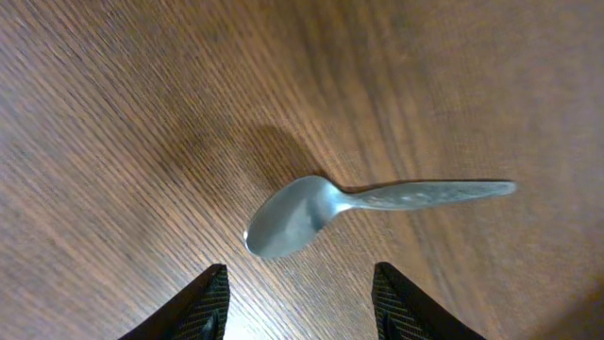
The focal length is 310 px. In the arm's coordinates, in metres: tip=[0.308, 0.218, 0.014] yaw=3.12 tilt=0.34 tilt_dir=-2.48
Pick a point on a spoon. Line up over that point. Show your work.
Spoon: at (309, 202)
Where the gripper would land: (283, 239)
Error right in the picture: about 0.011 m
Error up in the picture: about 0.014 m
Picture right, in the arm's axes = (cos(yaw), sin(yaw)) = (cos(3.12), sin(3.12)) = (-1.000, 0.022)
Picture up, in the arm's axes = (-sin(yaw), cos(yaw)) = (-0.022, -1.000)
Move = error right * picture right + error up * picture up = 0.011 * (-1.000, 0.022) + 0.014 * (-0.022, -1.000) = (-0.011, -0.014) m
Target = tip + move = (0.308, 0.218) + (-0.011, -0.014) = (0.297, 0.204) m
Distance to move = sqrt((-0.011)^2 + (-0.014)^2) = 0.018 m
Lined up before the move (within 0.02 m)? 0.018 < 0.02, so yes
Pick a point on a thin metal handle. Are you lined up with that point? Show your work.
Thin metal handle: at (410, 196)
Where the gripper would land: (283, 239)
Error right in the picture: about 0.057 m
Error up in the picture: about 0.012 m
Picture right, in the arm's axes = (cos(yaw), sin(yaw)) = (cos(3.12), sin(3.12)) = (-1.000, 0.022)
Picture up, in the arm's axes = (-sin(yaw), cos(yaw)) = (-0.022, -1.000)
Move = error right * picture right + error up * picture up = 0.057 * (-1.000, 0.022) + 0.012 * (-0.022, -1.000) = (-0.057, -0.011) m
Target = tip + move = (0.308, 0.218) + (-0.057, -0.011) = (0.251, 0.207) m
Distance to move = sqrt((-0.057)^2 + (-0.011)^2) = 0.058 m
Lined up (within 0.02 m)? 0.058 >= 0.02, so no
